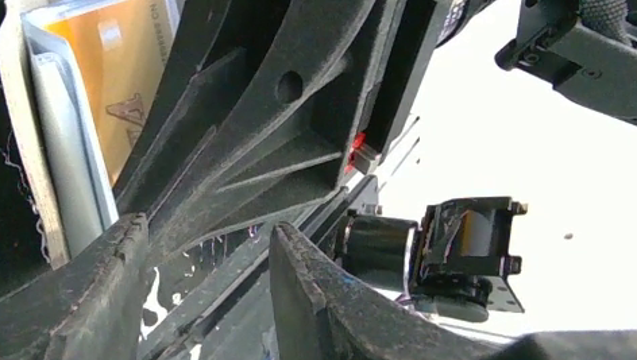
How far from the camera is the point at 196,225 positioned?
0.627 feet

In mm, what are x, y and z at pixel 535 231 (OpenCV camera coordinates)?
(154, 37, 459)

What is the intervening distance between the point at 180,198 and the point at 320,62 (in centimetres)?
6.0

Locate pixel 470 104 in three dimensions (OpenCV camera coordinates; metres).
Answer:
(0.177, -0.091, 0.738)

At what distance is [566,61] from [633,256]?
0.579m

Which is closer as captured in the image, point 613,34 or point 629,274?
point 613,34

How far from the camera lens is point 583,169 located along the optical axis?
2.353 feet

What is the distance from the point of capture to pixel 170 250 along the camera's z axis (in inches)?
7.43

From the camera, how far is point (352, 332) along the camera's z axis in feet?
0.260

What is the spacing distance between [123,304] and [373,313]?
49 mm

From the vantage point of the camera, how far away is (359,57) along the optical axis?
16.9 centimetres

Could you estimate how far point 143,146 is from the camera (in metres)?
0.184

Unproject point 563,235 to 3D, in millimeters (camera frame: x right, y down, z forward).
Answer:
(172, 39, 456)

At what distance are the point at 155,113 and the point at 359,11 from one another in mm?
74

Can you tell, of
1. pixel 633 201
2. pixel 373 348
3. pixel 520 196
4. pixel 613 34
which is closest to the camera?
pixel 373 348

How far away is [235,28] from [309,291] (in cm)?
10.6

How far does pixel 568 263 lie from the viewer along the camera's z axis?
0.467m

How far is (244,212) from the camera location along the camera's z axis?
0.206m

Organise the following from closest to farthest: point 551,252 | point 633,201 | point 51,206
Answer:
point 51,206 < point 551,252 < point 633,201

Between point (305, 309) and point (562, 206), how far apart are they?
0.713m

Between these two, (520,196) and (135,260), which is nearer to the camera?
(135,260)

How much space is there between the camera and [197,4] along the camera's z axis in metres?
0.176

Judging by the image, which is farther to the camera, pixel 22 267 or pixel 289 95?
pixel 22 267
